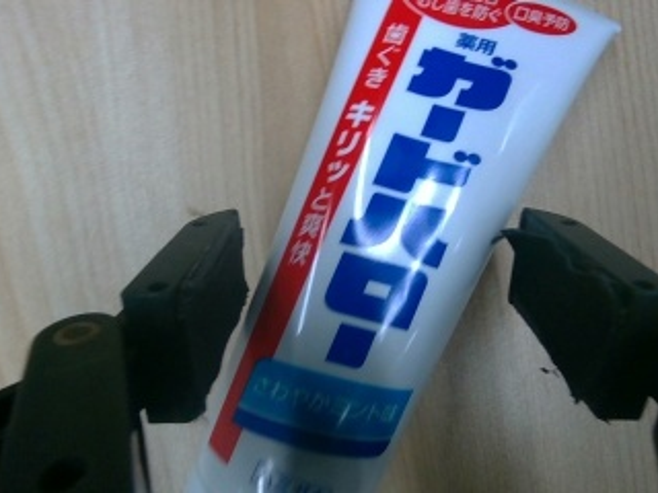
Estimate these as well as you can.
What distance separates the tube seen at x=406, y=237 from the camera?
0.092 m

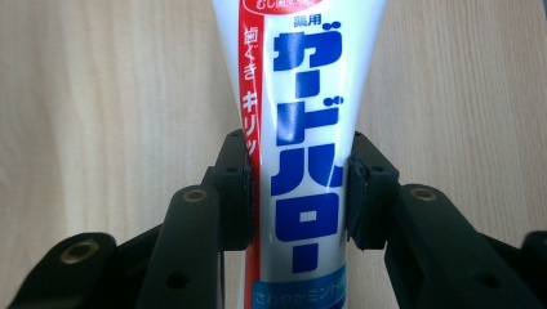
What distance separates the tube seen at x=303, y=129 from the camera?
0.084 m

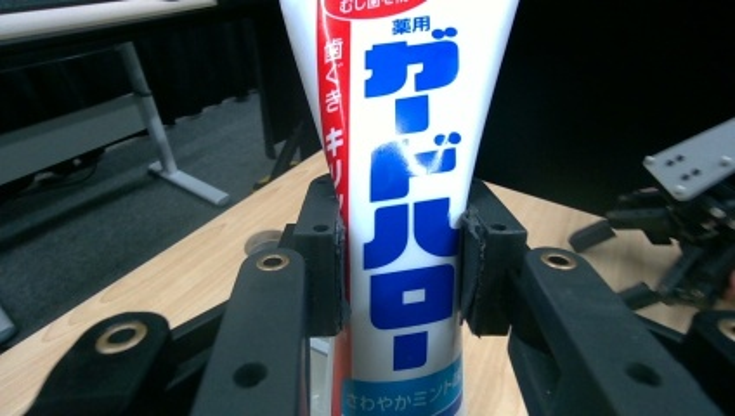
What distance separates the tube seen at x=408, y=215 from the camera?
0.090 m

